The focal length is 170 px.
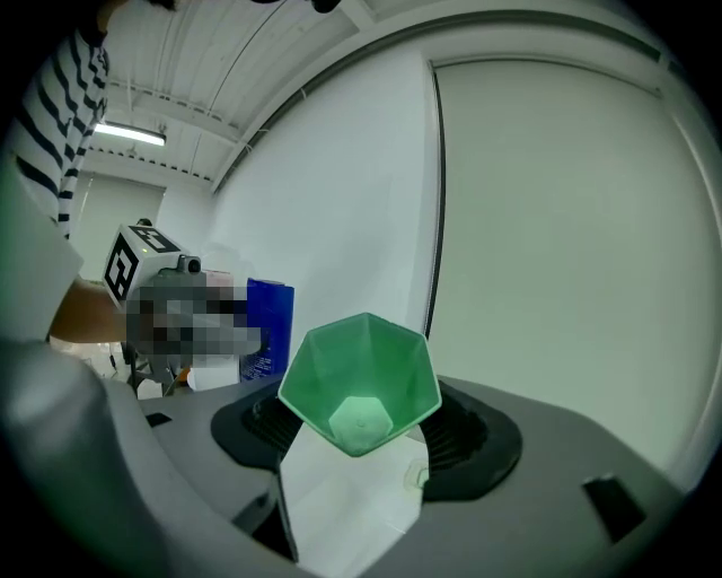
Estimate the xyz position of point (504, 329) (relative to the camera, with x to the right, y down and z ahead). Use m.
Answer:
(0.378, 0.106, 0.368)

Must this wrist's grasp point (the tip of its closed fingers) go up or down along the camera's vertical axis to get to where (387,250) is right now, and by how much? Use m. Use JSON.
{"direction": "up", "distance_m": 0.151}

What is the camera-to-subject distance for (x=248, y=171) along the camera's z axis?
140.2 cm

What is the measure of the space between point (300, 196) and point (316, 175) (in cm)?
12.0

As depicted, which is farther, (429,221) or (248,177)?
(248,177)

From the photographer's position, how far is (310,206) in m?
0.64

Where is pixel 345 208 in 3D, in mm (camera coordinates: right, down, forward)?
(-53, -263, 524)

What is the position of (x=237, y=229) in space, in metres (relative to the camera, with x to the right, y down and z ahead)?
(-1.064, -0.507, 1.226)

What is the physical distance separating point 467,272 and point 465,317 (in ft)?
0.42

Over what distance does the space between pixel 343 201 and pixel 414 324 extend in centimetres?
44.9

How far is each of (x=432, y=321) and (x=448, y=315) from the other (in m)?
0.05

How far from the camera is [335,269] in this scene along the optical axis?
0.52 m

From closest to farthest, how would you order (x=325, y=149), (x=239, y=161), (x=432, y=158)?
(x=432, y=158) < (x=325, y=149) < (x=239, y=161)

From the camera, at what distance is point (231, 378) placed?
81.7cm

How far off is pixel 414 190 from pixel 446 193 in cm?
18.9

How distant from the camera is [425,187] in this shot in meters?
0.40

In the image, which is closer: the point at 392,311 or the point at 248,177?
the point at 392,311

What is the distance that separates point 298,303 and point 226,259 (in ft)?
2.17

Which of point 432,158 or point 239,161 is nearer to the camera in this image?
point 432,158

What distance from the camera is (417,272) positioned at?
1.324 feet

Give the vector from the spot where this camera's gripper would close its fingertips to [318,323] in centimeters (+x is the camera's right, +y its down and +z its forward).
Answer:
(-13.5, 6.0, 43.8)

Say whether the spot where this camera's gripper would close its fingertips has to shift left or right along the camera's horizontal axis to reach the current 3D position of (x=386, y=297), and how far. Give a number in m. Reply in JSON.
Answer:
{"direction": "right", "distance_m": 0.066}

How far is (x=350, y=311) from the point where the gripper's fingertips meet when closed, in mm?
367

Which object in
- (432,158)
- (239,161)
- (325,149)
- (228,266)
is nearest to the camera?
(432,158)

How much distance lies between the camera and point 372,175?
1.553 feet

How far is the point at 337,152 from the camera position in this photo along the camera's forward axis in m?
0.59

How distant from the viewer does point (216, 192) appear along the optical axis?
2669 mm
